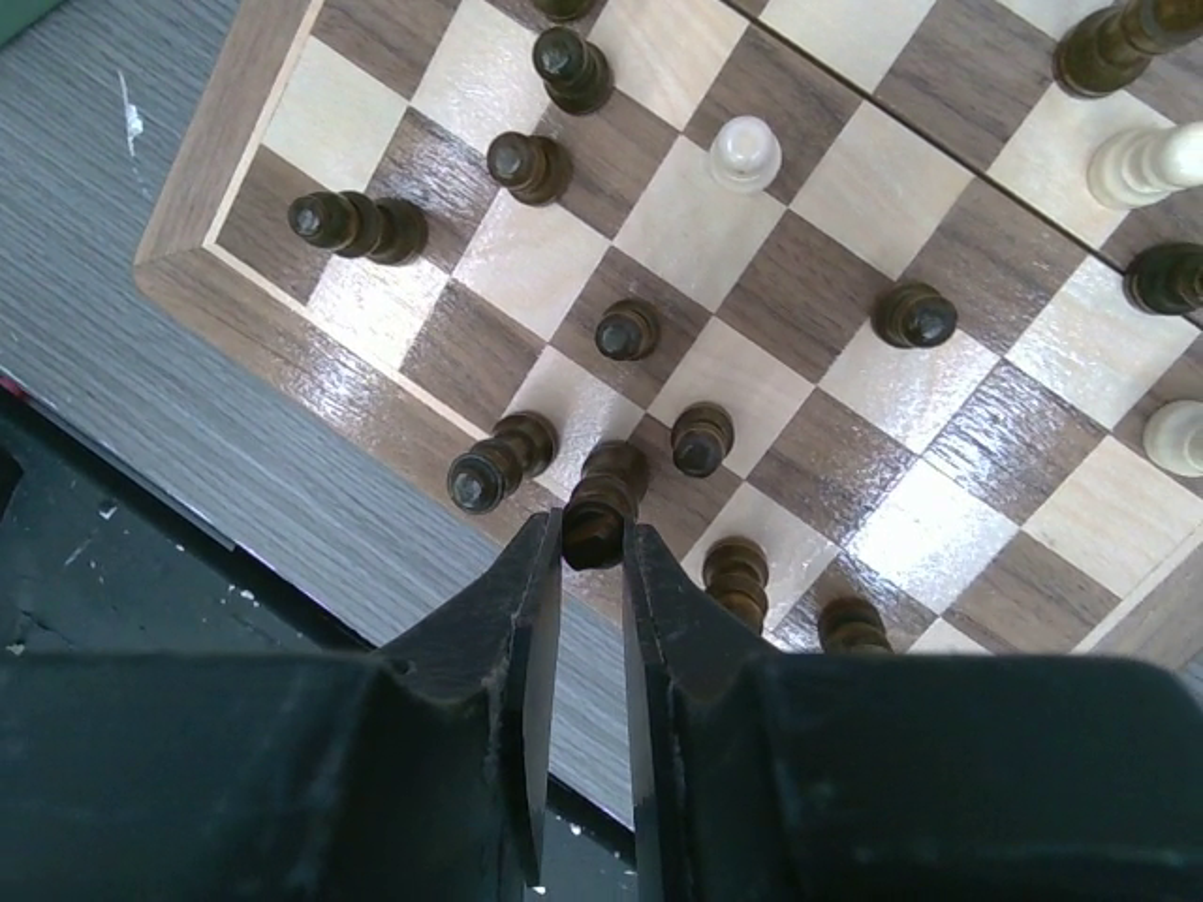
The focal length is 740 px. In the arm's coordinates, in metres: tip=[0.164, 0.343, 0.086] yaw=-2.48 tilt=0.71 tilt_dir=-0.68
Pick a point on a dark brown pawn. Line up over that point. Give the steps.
Dark brown pawn: at (529, 164)
Going straight down, the gripper lands at: (590, 539)
Gap right in the image ≈ -0.017 m
Gap up in the image ≈ 0.076 m
Image right, in the arm's axes = (cos(yaw), sin(yaw)) = (cos(-2.48), sin(-2.48)) = (-0.789, -0.614)
Image up, in the arm's axes = (-sin(yaw), cos(yaw)) = (0.614, -0.789)
Move = gap right · image right + gap up · image up = -0.017 · (-0.789, -0.614) + 0.076 · (0.614, -0.789) = (0.060, -0.050) m
Goal = tip + move = (0.164, 0.343) + (0.060, -0.050) = (0.224, 0.293) m
Distance to move = √(0.060² + (-0.050)²) = 0.078 m
Already lined up (within 0.02 m)? 0.078 ≥ 0.02, so no
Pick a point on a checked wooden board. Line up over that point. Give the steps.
Checked wooden board: at (967, 483)
Going straight down, the gripper lands at: (590, 539)
Gap right in the image ≈ 0.084 m
Gap up in the image ≈ 0.005 m
Image right, in the arm's axes = (cos(yaw), sin(yaw)) = (cos(-2.48), sin(-2.48)) = (-0.789, -0.614)
Image up, in the arm's axes = (-sin(yaw), cos(yaw)) = (0.614, -0.789)
Move = gap right · image right + gap up · image up = 0.084 · (-0.789, -0.614) + 0.005 · (0.614, -0.789) = (-0.063, -0.056) m
Goal = tip + move = (0.164, 0.343) + (-0.063, -0.056) = (0.101, 0.287) m
Distance to move = √((-0.063)² + (-0.056)²) = 0.084 m
Already lined up (within 0.02 m)? 0.084 ≥ 0.02, so no
